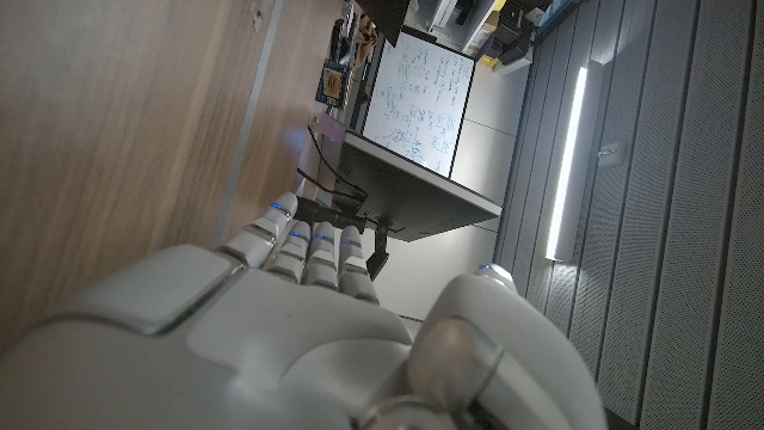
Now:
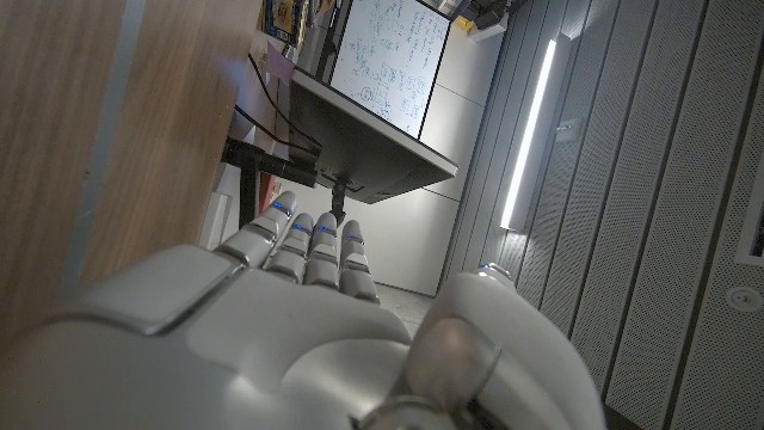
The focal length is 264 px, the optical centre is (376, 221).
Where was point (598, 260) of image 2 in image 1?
[667, 294]
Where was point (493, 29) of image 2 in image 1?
[518, 63]
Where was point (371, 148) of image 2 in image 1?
[414, 194]
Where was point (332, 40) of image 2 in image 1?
[364, 90]
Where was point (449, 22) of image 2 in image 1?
[474, 61]
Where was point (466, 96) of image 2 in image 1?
[495, 127]
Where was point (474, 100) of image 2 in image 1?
[504, 131]
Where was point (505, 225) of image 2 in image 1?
[550, 255]
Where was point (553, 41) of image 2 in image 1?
[583, 68]
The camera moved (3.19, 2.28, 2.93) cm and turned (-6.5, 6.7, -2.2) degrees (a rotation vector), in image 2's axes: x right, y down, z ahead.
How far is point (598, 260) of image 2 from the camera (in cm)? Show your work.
In image 1: (667, 294)
Lens distortion: small
With the camera's turn undone = (667, 294) rotated by (6.5, -6.7, 2.2) degrees = (598, 266)
Disparity in y = 266 - 260 = 6 px, too small to triangulate
Depth by eye ≈ 127.7 cm
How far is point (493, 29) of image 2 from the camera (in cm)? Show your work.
In image 1: (518, 63)
Lens distortion: small, but non-square pixels can throw off triangulation
Depth by eye ≈ 235.3 cm
